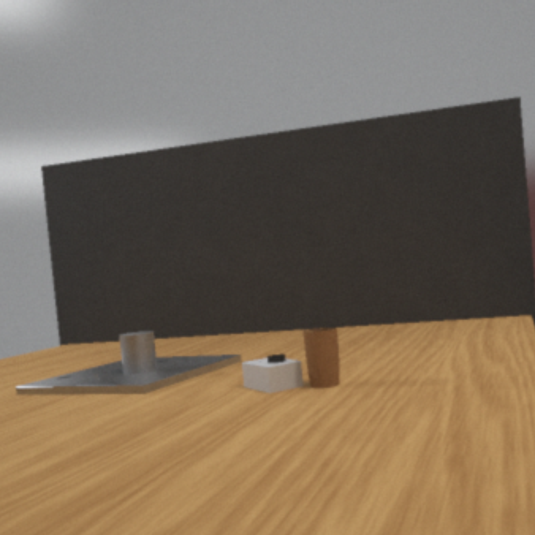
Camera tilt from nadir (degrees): 90
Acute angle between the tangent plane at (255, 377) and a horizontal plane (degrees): 90
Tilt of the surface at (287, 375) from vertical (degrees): 0
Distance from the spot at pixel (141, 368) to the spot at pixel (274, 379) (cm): 24
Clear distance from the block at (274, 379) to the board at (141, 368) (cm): 11
